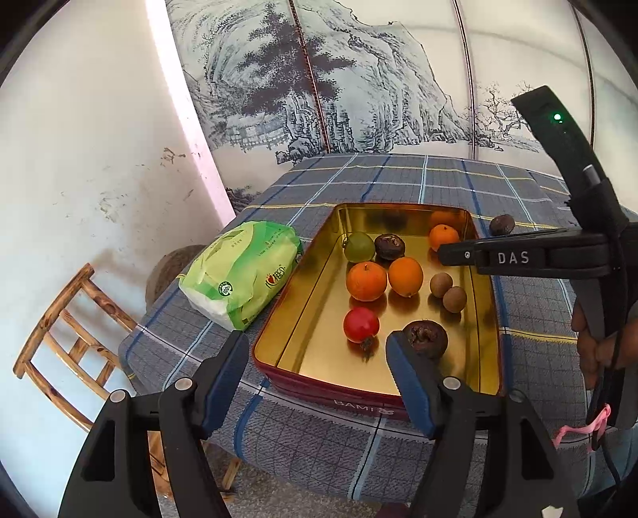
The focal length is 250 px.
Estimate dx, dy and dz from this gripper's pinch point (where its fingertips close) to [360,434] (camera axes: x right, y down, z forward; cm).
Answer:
(3.2, 8.7, 2.1)

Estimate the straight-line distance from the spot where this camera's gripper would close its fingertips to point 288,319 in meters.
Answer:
0.099

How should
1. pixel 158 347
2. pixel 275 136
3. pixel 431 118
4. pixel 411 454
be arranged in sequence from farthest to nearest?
pixel 275 136, pixel 431 118, pixel 158 347, pixel 411 454

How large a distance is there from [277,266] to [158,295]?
0.707 m

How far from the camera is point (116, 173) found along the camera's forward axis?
0.581m

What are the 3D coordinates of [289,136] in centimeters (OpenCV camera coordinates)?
(-9.9, -46.9, 76.4)

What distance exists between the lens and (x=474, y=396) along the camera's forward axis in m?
0.062

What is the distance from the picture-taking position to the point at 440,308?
22.2 centimetres

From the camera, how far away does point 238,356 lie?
9.0 centimetres

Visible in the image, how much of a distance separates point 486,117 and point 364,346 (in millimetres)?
794

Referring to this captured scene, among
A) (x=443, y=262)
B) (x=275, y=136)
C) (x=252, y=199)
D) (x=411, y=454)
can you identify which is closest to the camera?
(x=411, y=454)

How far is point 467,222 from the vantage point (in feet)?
0.838

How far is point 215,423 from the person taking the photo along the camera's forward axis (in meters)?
0.061

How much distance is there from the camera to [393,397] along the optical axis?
12.3 cm

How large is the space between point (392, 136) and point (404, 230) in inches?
21.12

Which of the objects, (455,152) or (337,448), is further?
(455,152)

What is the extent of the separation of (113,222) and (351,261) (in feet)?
2.686

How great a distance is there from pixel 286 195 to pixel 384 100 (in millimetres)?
459

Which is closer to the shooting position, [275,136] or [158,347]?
[158,347]

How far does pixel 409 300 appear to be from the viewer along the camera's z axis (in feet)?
0.781

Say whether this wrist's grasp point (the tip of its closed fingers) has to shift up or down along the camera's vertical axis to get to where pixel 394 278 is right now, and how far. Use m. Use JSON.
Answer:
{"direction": "up", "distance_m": 0.027}

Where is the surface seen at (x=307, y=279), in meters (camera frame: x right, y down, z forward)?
(-0.011, 0.009, 0.257)

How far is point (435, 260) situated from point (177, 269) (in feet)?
2.808

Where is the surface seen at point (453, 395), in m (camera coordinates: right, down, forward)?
(0.044, 0.040, 0.063)

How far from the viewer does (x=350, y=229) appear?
0.337m

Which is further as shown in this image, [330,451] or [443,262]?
[443,262]

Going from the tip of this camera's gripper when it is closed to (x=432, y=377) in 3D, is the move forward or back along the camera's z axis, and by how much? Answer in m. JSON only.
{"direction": "back", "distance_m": 0.056}
